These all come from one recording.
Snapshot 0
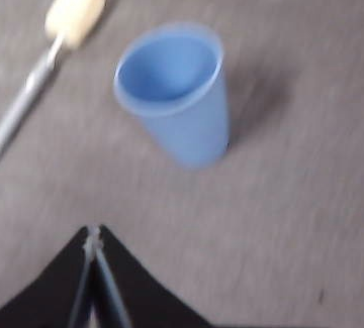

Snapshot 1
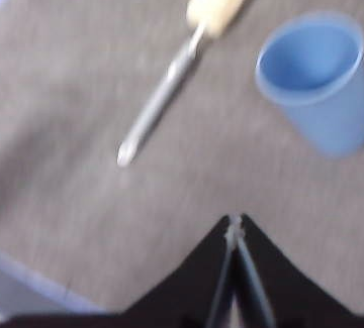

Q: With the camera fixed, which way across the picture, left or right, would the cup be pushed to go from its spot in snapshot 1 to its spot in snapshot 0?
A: Left
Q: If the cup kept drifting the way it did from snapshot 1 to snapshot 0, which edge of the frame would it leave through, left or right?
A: Left
